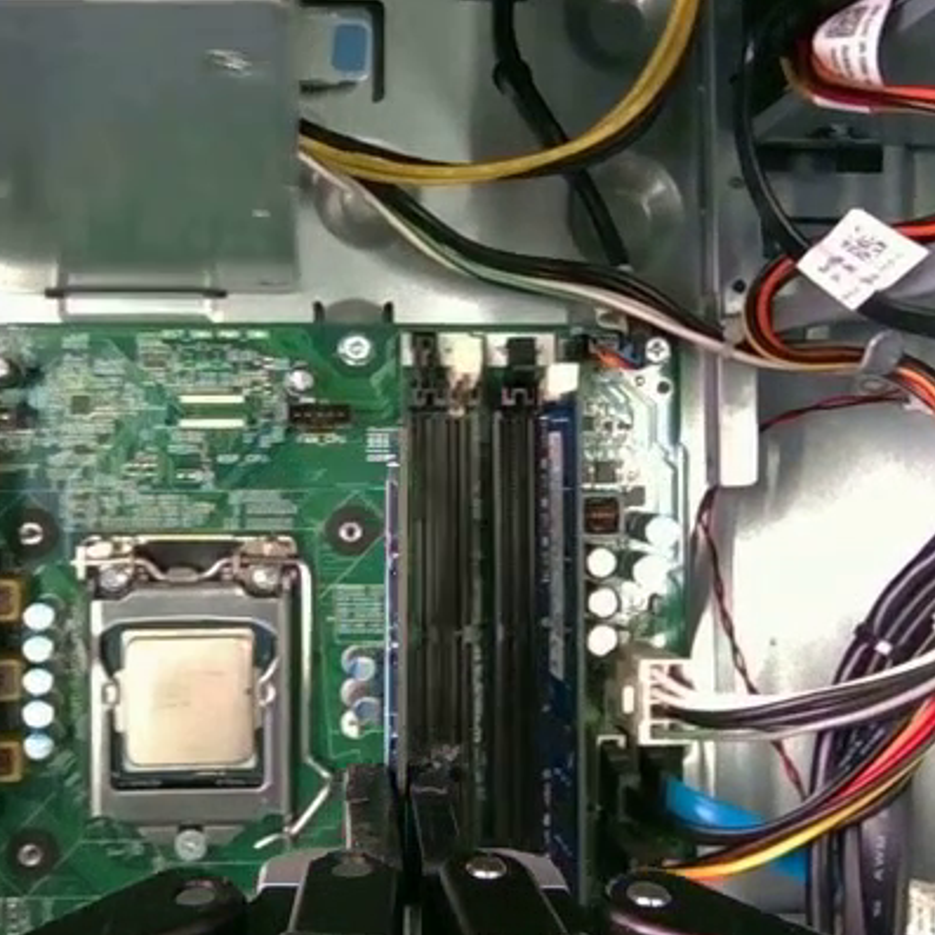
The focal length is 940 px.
the CPU socket width across ... 46mm
Euclidean distance the CPU socket at (191, 613) to the motherboard at (41, 613) ... 34mm
the CPU socket measured length ... 66mm
measured depth of the CPU socket ... 215mm
